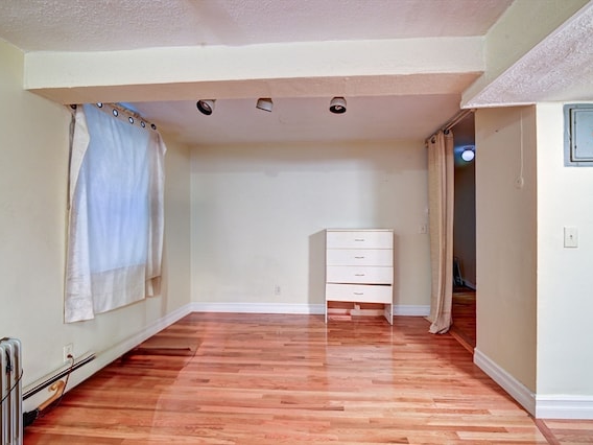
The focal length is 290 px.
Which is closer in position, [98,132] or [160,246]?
[98,132]

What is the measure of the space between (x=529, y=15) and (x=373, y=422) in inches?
84.6

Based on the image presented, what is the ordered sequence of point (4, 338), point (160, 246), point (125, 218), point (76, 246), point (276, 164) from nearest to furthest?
point (4, 338) < point (76, 246) < point (125, 218) < point (160, 246) < point (276, 164)

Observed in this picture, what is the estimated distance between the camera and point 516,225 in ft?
6.21

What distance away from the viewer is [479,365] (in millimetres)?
2301

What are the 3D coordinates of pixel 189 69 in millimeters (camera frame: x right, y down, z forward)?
(-585, -836, 1559)

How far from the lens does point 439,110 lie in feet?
8.47

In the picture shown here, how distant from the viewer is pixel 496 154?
6.84 feet

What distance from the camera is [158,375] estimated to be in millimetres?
2209

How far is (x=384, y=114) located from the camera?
2.67 metres

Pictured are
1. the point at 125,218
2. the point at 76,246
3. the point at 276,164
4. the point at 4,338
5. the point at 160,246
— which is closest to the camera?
the point at 4,338

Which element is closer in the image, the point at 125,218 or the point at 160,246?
the point at 125,218

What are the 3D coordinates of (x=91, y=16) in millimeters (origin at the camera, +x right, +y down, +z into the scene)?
(-940, -944, 1306)

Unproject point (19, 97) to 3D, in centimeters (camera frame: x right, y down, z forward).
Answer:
(-159, -72, 164)

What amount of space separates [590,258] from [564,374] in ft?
2.33

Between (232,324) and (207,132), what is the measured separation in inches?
87.8

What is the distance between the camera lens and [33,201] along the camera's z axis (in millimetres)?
1725

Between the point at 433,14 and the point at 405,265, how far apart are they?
2901 mm

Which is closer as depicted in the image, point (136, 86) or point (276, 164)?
point (136, 86)

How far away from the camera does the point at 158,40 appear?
58.9 inches

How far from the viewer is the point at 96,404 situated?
6.06 feet

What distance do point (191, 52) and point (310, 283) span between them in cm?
289

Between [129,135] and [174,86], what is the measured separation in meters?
1.18
